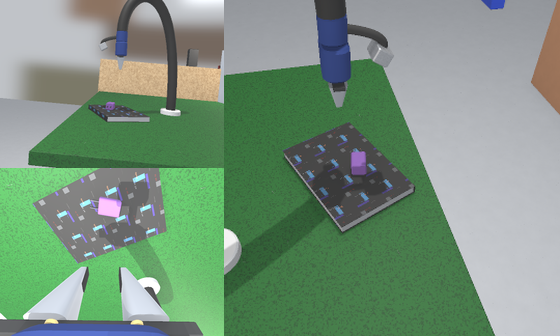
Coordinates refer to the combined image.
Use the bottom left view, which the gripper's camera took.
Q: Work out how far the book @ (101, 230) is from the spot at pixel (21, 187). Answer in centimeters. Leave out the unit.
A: 17.6
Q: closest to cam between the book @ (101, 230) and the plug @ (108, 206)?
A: plug
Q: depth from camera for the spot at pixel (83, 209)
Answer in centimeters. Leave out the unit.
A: 21.9
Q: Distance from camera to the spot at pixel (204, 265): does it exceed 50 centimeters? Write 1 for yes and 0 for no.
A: 0
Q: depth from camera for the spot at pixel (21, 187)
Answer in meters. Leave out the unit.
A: 0.209
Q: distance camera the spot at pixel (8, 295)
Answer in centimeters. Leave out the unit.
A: 38.5
